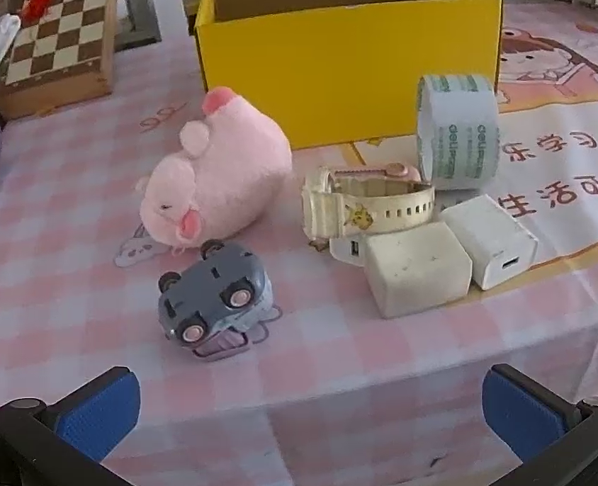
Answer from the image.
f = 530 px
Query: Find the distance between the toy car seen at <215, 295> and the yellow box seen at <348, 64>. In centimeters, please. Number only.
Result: 21.8
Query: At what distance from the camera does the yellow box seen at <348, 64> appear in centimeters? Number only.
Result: 38.4
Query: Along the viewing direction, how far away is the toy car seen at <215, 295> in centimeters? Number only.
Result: 25.8
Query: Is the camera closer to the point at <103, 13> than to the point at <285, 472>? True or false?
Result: false
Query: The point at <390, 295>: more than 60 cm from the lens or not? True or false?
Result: false
